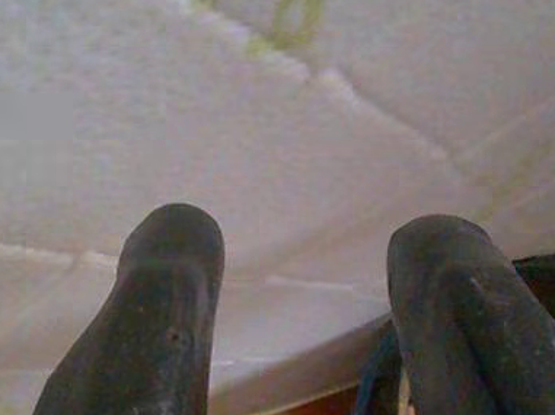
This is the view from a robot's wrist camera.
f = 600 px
(1) Measure how much further back the point at 37,348 is relative to the point at 108,319. I need it in inches. A rough figure will do.
Solution: about 8 inches
(2) Distance of the point at 124,157 from the lens? I need it in inches. A rough figure will do.
Solution: about 7 inches
(3) Determine whether the point at 98,370 or the point at 485,40 is closer to the camera.
Solution: the point at 98,370
(4) Which is closer to where the photo was taken from, the point at 472,356 or the point at 9,361?
Solution: the point at 472,356
